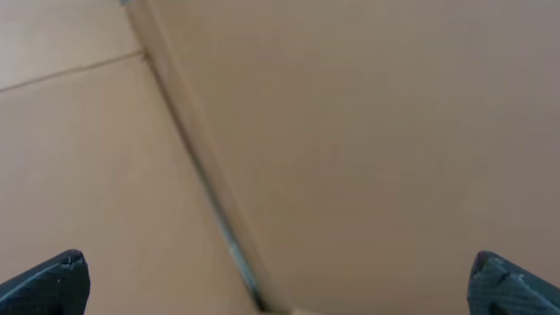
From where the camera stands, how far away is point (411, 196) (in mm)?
581

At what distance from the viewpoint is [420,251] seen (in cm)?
62.3

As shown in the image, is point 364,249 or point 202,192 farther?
point 202,192

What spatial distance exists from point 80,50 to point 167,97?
197mm

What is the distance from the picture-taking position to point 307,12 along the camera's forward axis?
20.46 inches

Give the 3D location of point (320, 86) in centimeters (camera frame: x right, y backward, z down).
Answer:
(6.3, -56.8, -11.2)

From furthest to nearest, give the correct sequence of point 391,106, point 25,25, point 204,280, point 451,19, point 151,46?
1. point 204,280
2. point 151,46
3. point 25,25
4. point 391,106
5. point 451,19

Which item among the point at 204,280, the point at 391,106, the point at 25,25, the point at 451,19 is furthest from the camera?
the point at 204,280

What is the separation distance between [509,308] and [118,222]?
697 mm

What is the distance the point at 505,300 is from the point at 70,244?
0.66m

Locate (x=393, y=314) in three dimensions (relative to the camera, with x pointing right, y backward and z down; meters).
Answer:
(0.221, -0.729, 0.306)

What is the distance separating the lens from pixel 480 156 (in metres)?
0.49

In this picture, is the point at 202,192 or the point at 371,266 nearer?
the point at 371,266

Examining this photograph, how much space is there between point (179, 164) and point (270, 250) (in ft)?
0.94

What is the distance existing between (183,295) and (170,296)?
0.123 feet

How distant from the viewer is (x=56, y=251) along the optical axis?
0.57 meters

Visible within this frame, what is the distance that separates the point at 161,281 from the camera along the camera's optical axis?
74.9 centimetres

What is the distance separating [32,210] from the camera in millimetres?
547

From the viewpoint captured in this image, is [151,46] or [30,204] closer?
[30,204]

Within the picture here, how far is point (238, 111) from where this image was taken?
69.1 cm

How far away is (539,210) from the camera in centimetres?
49.1

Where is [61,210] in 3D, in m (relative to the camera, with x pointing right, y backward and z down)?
(-0.353, -0.585, 0.086)

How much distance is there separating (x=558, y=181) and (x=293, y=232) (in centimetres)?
46.6
